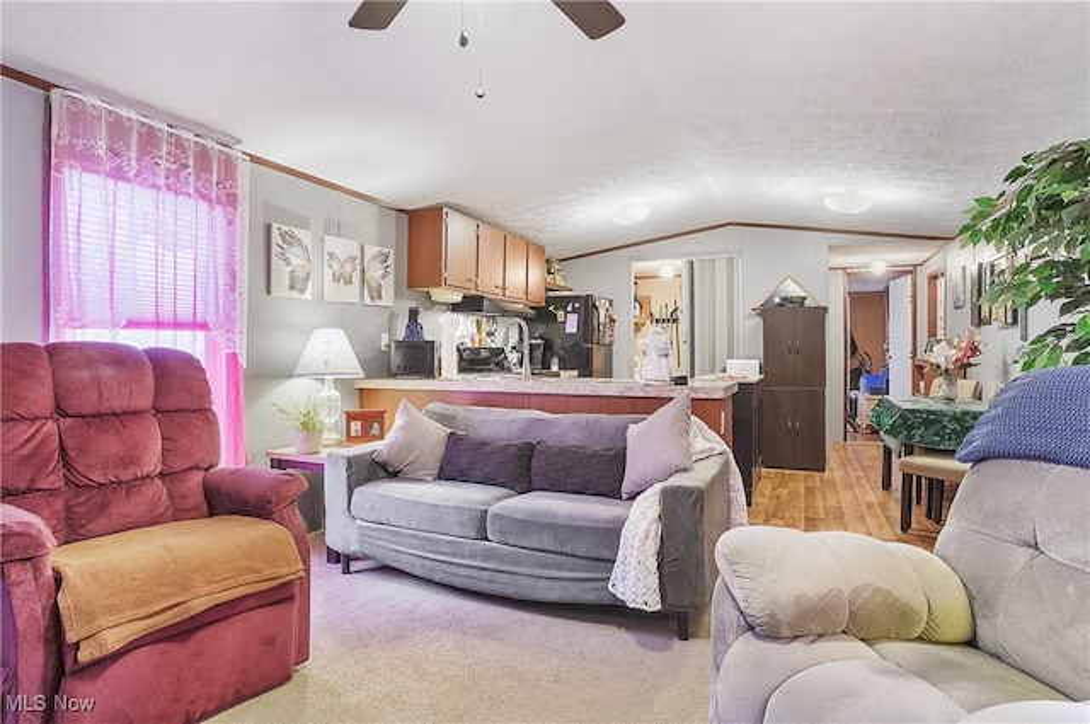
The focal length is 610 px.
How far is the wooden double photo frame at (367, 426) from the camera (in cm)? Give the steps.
Opposite edges: (344, 426), (386, 426)
Physical size ≈ 25.9 cm
Apparent size = 386 - 344 = 42 px
Depth = focal length * physical size / apparent size = 610 * 25.9 / 42 = 376.2 cm
